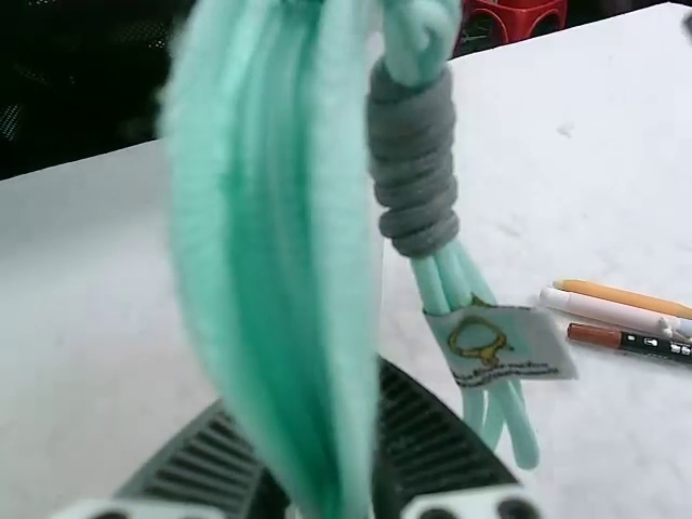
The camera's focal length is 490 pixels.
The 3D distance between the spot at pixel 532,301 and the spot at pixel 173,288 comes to 231 mm.
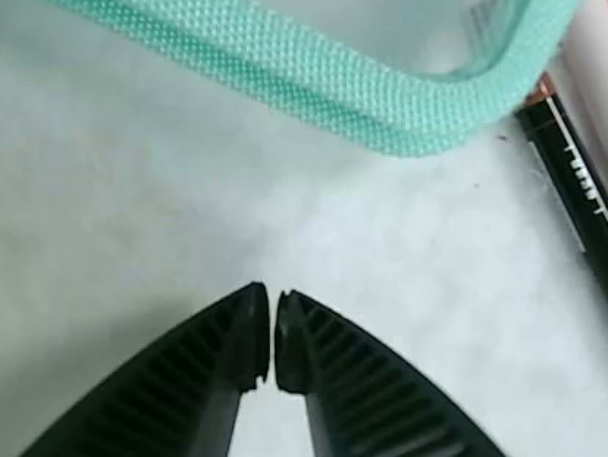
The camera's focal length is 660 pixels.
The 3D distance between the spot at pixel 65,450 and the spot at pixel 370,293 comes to 74 mm.
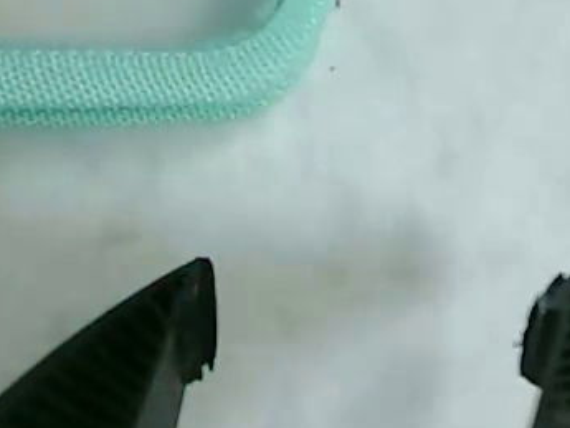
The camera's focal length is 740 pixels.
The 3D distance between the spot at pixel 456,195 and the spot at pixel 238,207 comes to 49 mm.
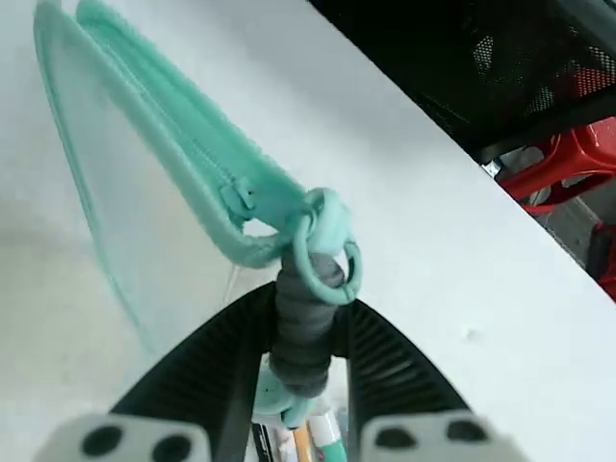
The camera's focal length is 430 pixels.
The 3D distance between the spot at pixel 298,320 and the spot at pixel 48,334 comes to 233 mm.
